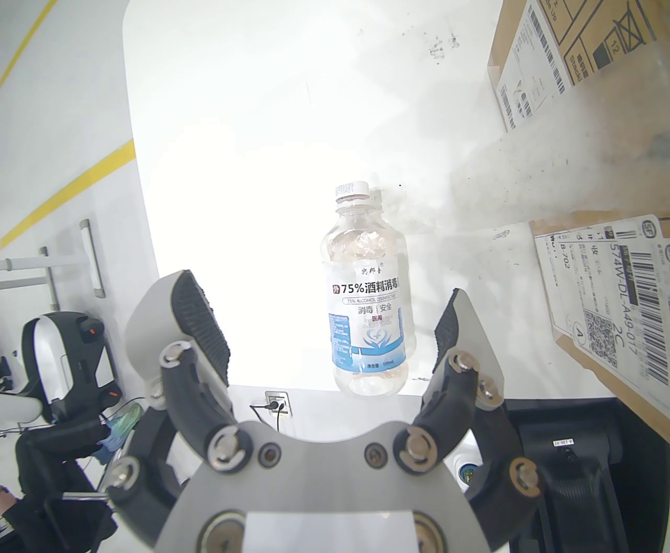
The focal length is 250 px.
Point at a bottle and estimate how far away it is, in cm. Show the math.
Position in the image: (364, 254)
Endpoints: (356, 181), (378, 396)
Size in the image = √((378 - 356)² + (396 - 181)²) = 216 px
Actual size ≈ 17.4 cm
Distance from the camera = focal length × actual size / size in the image = 250 × 17.4 / 216 = 20.1 cm
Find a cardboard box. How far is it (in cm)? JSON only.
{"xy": [547, 45], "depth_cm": 11.1}
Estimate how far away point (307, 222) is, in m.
0.27
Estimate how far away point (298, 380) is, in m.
0.30
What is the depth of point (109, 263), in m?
1.35
